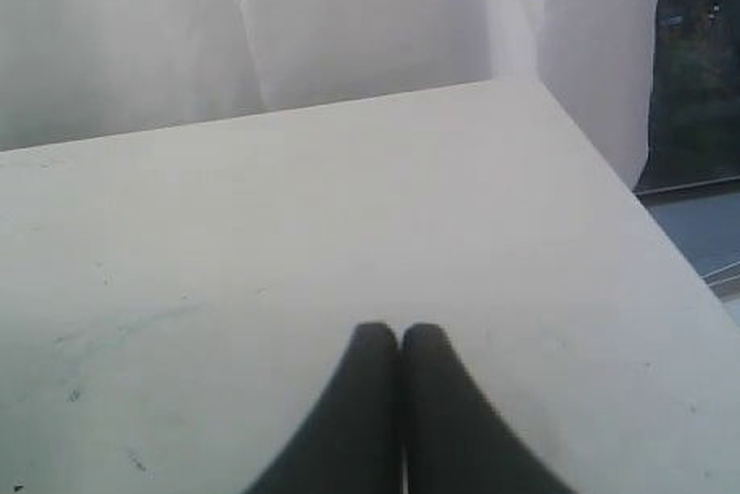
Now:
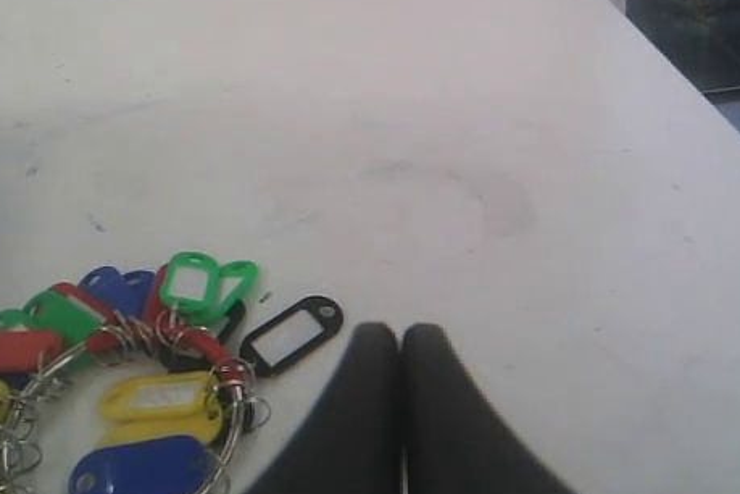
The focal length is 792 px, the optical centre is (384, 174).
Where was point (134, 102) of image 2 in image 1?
[168, 309]
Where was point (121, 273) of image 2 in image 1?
out of view
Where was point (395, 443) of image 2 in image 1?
on the gripper
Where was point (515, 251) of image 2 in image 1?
hidden
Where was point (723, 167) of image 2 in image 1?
[739, 388]
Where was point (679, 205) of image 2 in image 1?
[699, 438]
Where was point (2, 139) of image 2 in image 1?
[44, 357]
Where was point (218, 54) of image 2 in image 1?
[247, 248]
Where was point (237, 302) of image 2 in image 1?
out of view
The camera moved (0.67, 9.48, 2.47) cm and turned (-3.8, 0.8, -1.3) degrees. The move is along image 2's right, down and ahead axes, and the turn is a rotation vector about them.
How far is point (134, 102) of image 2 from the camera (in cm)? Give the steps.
Same point in image 1: (168, 309)
Lens distortion: small
Without the rotation = (168, 309) rotated by (3.8, -0.8, 1.3) degrees = (156, 251)
Disparity in y = 251 − 102 = 149 px
Pixels from centre = 251 − 174 = 77 px
Depth = (focal length × move down − pixels from centre × move ahead) ÷ disparity = (792 × 9.48 − 77 × 2.47) ÷ 149 = (7508.16 − 190.19) ÷ 149 = 7317.97 ÷ 149 = 49.1 cm
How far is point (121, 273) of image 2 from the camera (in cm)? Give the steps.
Same point in image 1: out of view, so can't triangulate
Depth ≈ 37.1 cm
